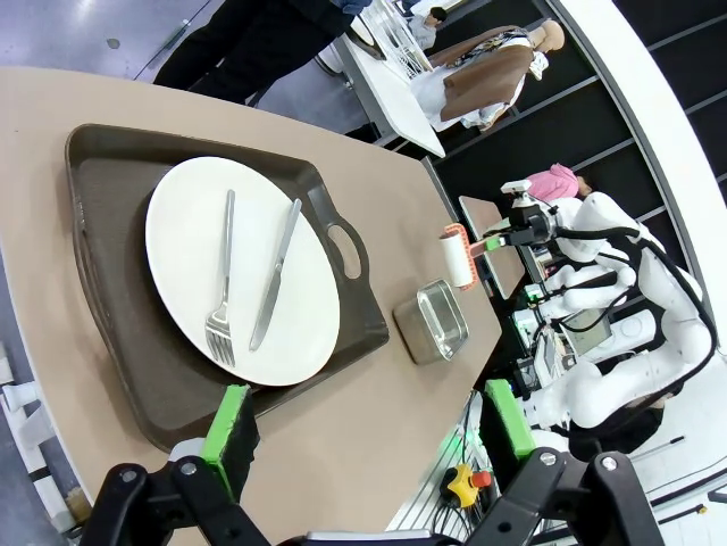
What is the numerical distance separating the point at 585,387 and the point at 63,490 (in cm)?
136.7

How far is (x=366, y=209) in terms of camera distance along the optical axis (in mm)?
750

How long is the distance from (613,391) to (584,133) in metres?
3.961

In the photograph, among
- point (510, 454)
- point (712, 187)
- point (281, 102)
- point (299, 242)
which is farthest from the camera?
point (712, 187)

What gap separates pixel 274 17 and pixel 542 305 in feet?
5.980

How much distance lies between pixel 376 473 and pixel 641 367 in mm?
755

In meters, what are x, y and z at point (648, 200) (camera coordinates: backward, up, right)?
(-3.671, 0.851, 3.103)

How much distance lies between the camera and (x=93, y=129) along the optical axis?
0.962 ft

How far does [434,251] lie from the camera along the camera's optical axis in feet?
3.194

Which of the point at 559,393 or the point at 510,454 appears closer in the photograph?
the point at 510,454

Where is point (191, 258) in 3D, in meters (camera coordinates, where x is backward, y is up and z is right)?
(-0.363, 0.019, -0.159)

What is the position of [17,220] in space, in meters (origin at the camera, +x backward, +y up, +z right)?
(-0.235, 0.045, -0.263)

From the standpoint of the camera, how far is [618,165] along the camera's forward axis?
3.765 m

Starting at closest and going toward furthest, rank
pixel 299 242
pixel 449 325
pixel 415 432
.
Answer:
pixel 299 242, pixel 415 432, pixel 449 325

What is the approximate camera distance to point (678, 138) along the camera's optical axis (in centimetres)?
316.0

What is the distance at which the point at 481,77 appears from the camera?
1807 millimetres

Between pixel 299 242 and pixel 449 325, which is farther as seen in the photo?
pixel 449 325

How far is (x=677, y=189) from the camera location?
3.294m

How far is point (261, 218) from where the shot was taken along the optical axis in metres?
0.470

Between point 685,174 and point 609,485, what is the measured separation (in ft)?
15.282

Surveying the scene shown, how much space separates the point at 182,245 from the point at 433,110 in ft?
6.288

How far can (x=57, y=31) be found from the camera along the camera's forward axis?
3.706ft

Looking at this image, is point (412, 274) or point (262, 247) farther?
point (412, 274)
